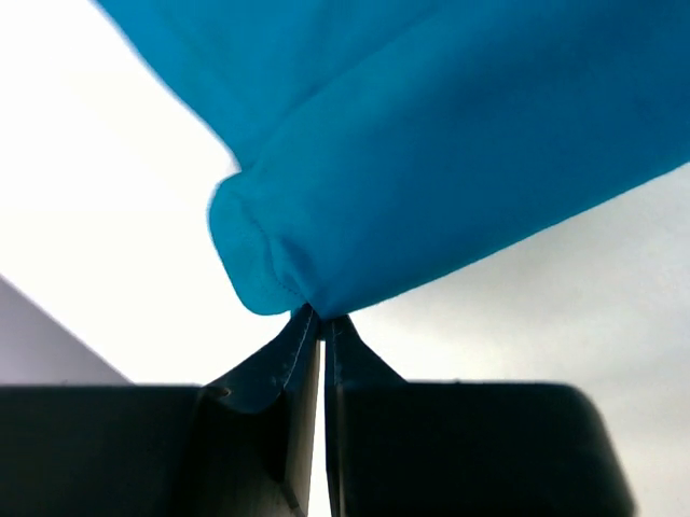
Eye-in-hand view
**Find the real distance, not the image one, between point (45,54) and point (16,288). Report lengths in cm. Digits only.**
20.1

**What depth would a depth sensor at the camera report for point (412,149)? Report lengths in cm. Digits only.**
13.7

**Q: distance between point (235,222) and point (467,27)? Report lengths in cm. Digits only.**
11.2

**I want to know how far point (569,70) is from point (206,78). Report lengths in cm. Digits only.**
11.8

**Compare the depth of point (206,78) and point (16,288); which is closer to the camera?**
point (206,78)

**Identify the one closer to the camera: point (569,70) or point (235,222).**
point (569,70)

